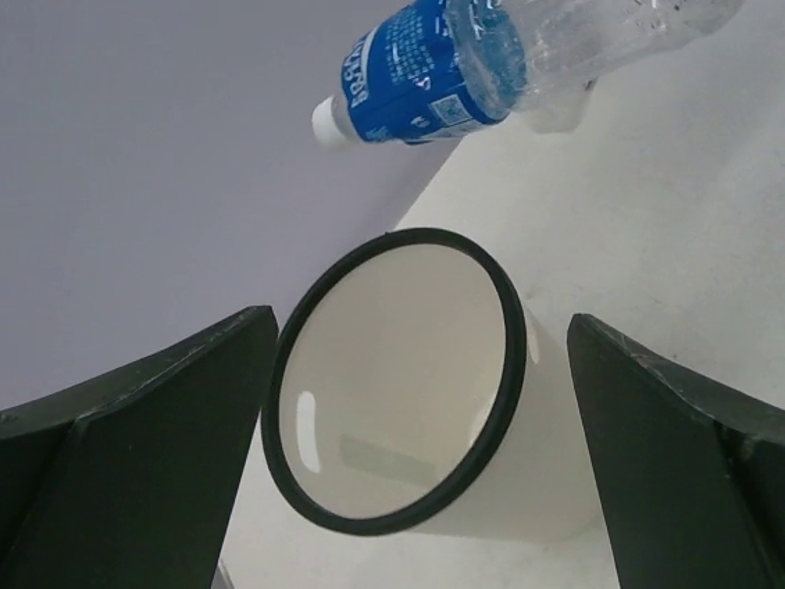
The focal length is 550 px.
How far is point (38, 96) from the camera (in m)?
0.504
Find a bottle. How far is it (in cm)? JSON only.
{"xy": [500, 39], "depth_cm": 21.1}
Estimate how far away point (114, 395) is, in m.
0.086
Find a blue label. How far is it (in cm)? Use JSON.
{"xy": [407, 95], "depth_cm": 22.5}
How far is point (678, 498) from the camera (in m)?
0.083
